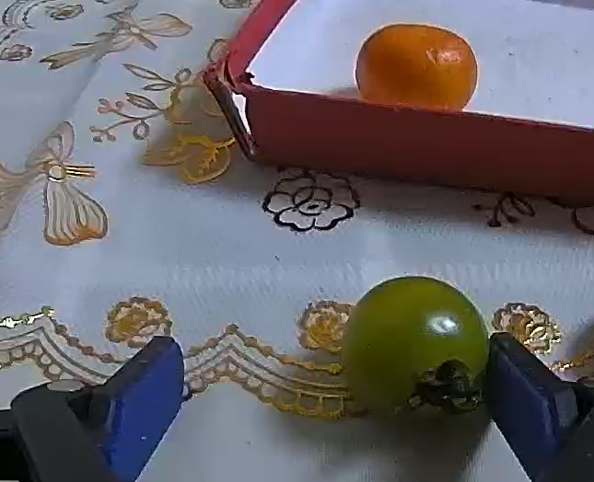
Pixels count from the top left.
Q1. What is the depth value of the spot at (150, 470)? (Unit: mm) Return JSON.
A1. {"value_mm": 151}

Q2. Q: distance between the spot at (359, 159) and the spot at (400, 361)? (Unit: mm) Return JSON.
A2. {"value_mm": 105}

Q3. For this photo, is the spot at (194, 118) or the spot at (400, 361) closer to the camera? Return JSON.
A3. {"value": "spot at (400, 361)"}

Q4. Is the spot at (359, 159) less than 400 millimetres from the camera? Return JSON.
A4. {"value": true}

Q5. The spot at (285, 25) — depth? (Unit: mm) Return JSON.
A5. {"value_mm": 286}

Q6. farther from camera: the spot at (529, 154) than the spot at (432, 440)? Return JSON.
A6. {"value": true}

